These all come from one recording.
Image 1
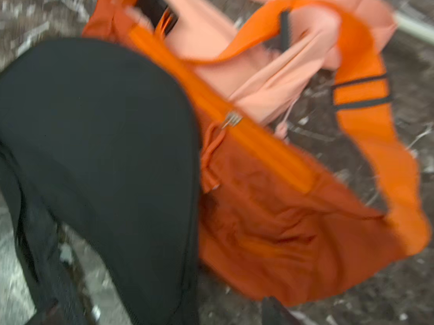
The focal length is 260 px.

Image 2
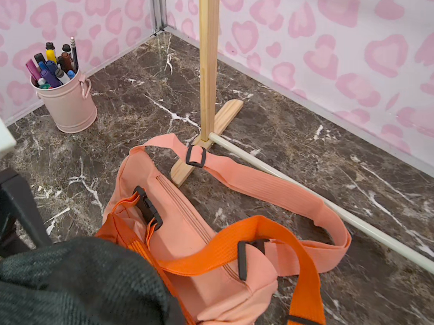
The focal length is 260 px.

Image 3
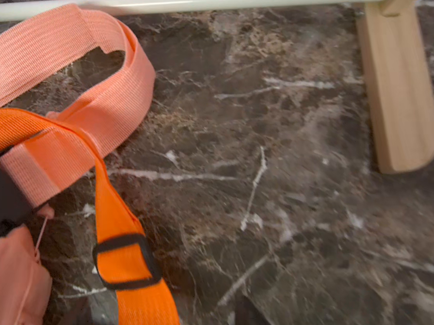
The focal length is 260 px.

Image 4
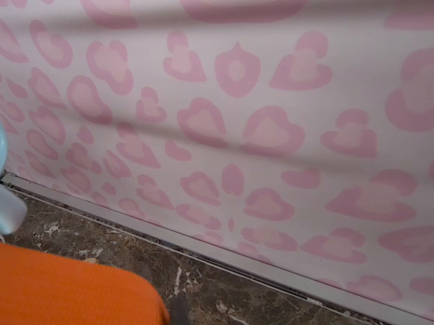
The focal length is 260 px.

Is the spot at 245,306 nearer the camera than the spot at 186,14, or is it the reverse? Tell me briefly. The spot at 186,14, I think.
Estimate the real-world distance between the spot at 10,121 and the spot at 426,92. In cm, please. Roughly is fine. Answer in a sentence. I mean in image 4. They're about 55 centimeters apart.
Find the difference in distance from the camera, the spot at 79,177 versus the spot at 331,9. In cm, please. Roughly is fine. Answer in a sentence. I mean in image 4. It's 28 centimeters deeper.
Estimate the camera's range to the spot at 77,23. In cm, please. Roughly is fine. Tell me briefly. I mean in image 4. About 24 centimeters from the camera.
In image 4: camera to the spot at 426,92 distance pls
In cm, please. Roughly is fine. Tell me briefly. 22 centimeters or so.
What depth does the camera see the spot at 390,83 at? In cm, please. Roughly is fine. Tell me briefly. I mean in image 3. 19 centimeters from the camera.
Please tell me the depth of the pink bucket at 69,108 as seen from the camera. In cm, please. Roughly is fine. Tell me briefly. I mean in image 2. Estimated at 45 centimeters.
